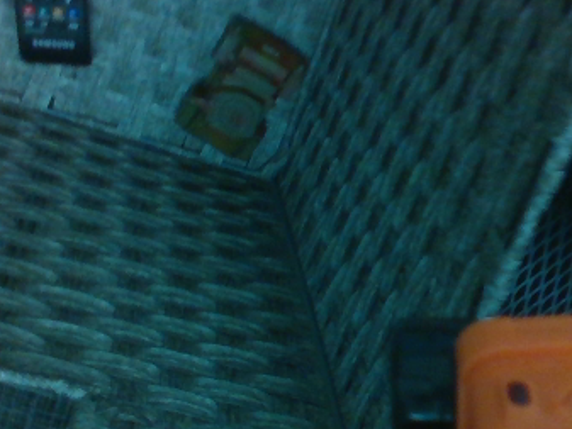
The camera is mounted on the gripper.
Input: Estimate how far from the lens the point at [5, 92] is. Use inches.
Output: Depth: 27.5in.
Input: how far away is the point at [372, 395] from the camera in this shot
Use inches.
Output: The depth is 18.9in.
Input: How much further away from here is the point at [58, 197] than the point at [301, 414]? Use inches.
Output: Looks like 4.3in.
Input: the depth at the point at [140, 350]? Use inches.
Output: Roughly 20.0in from the viewpoint.
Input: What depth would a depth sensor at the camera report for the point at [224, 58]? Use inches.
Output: Looks like 27.1in.
